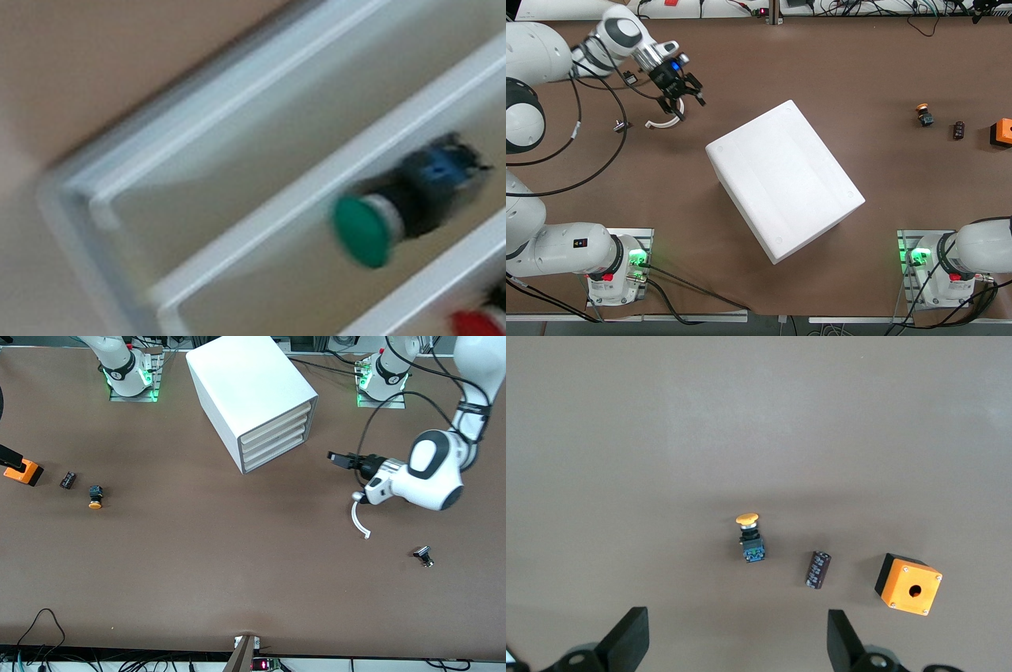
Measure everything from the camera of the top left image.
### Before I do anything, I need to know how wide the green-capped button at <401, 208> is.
32 millimetres

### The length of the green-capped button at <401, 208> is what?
71 millimetres

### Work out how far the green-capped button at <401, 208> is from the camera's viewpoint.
343 millimetres

